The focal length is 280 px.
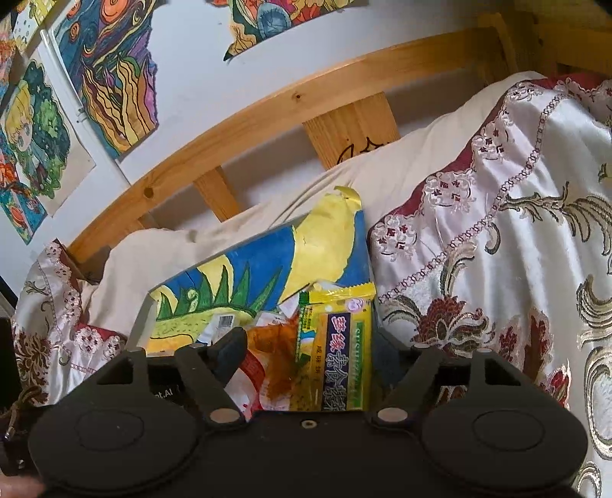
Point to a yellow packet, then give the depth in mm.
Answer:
(336,356), 171 mm

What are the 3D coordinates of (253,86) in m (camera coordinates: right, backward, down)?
(-0.086, -0.370, -0.271)

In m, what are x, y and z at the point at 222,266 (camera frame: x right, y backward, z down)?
(-0.112, -0.359, 0.003)

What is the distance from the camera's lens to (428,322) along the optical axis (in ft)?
0.637

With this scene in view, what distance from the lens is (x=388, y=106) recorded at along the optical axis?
1.066ft

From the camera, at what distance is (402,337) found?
0.201m

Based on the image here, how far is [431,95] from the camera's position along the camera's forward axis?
31.9 cm

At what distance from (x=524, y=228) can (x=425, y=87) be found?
26.6 centimetres

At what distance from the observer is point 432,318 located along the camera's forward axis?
7.63 inches

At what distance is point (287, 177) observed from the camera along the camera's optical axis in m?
0.425

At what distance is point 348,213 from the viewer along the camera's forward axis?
27.3 centimetres

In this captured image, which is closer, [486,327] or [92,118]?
[486,327]

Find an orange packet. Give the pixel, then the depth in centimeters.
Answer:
(275, 356), 18.6 centimeters

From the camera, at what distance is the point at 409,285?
223 millimetres

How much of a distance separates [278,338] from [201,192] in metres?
0.309

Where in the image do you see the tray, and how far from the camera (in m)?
(141, 321), 0.381 m

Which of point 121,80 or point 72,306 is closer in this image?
point 121,80

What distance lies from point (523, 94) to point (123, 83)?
1.864 ft

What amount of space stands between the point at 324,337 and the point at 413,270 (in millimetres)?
99

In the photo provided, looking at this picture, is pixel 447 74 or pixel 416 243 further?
pixel 447 74
